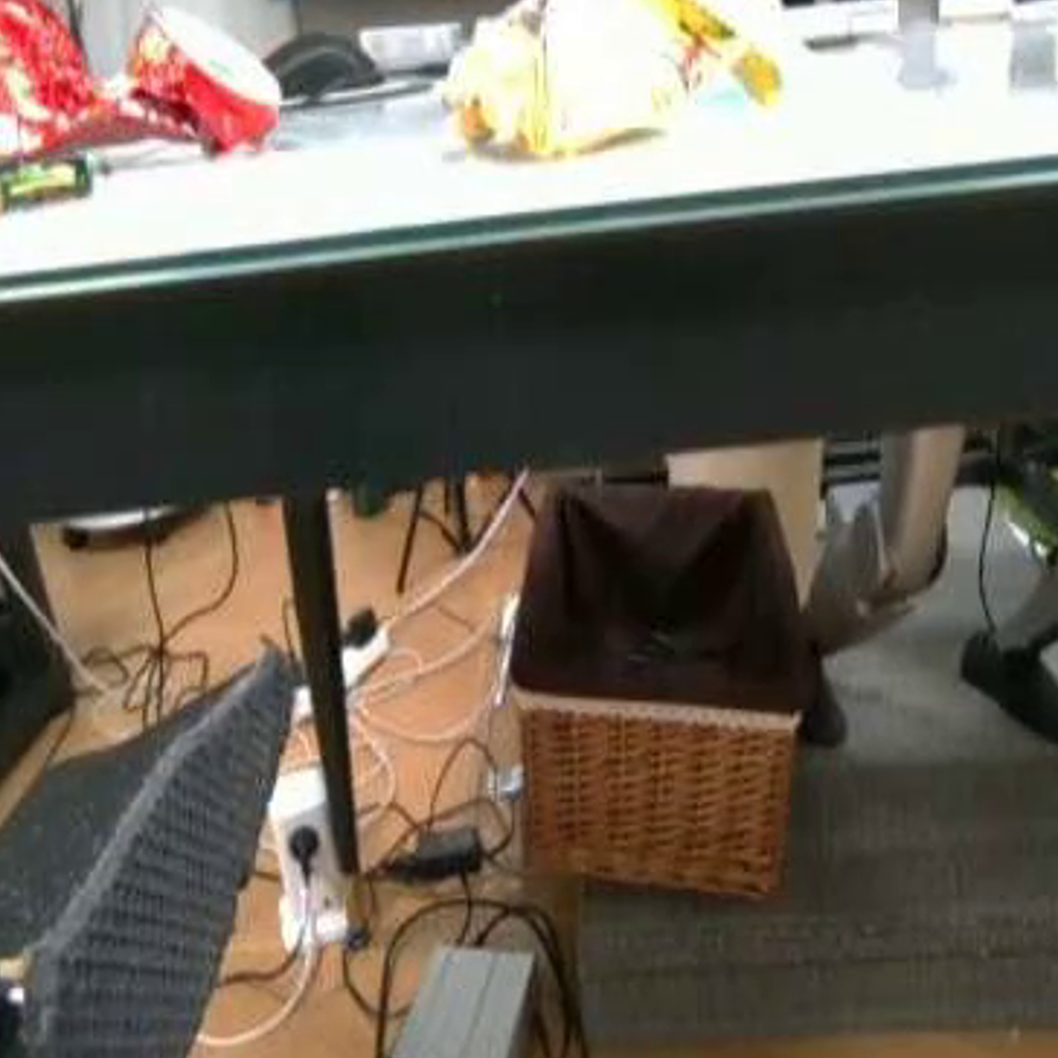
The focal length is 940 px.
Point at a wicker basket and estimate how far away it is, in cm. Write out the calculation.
Position in the image: (664, 722)
Edge pixels: (525, 783), (789, 807)
Apparent size = √((789 - 525)² + (807 - 783)²) = 265 px
Actual size ≈ 29.2 cm
Depth = focal length × actual size / apparent size = 940 × 29.2 / 265 = 103.6 cm
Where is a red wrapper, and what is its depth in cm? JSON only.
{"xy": [30, 77], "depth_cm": 37.9}
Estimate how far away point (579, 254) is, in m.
0.20
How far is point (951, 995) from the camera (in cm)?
105.4
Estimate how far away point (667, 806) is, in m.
1.04
